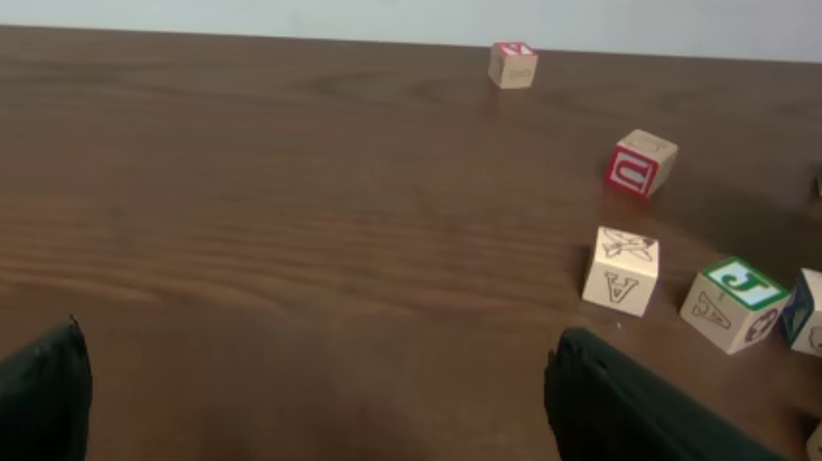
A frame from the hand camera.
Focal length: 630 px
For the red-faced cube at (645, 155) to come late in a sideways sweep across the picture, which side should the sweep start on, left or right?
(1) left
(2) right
(1)
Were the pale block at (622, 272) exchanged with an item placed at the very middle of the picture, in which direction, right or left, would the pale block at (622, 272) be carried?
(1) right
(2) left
(2)
